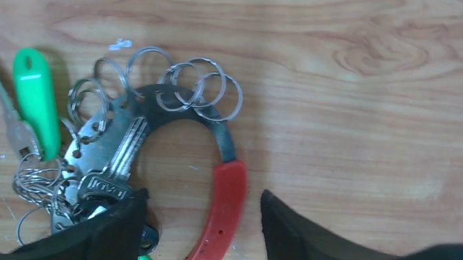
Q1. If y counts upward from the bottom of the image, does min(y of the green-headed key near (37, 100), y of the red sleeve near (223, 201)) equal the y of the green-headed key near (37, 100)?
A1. no

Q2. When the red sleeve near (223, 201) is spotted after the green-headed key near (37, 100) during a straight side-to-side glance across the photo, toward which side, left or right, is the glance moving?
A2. right

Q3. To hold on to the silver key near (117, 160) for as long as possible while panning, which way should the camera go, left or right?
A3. left

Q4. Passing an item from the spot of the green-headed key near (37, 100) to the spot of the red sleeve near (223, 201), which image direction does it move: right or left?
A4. right

